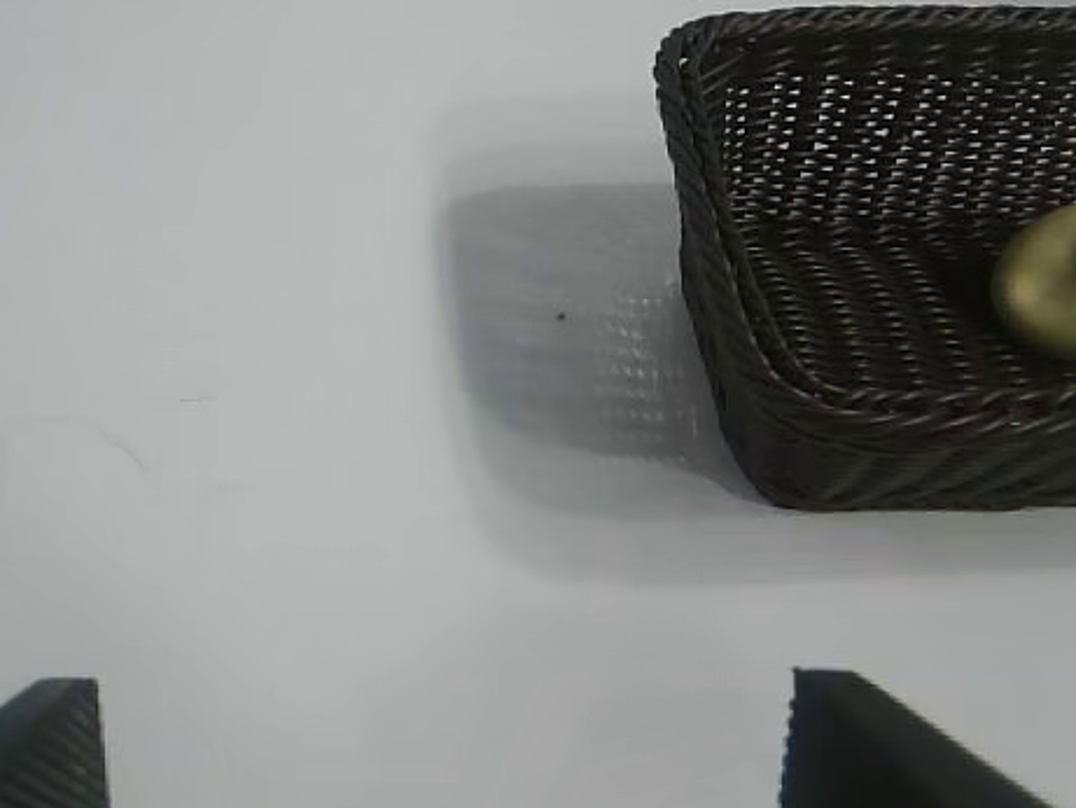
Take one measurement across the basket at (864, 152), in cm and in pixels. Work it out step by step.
Actual size ≈ 18.5 cm
Edges: (921, 8), (921, 507)
Apparent size = 507 - 8 = 499 px
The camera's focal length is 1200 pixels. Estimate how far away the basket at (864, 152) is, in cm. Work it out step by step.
Depth = focal length * actual size / apparent size = 1200 * 18.5 / 499 = 44.5 cm
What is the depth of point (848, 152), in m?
0.48
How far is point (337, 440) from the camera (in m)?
0.45
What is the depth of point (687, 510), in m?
0.44
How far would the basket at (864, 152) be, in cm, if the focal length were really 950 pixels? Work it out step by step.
Depth = focal length * actual size / apparent size = 950 * 18.5 / 499 = 35.2 cm
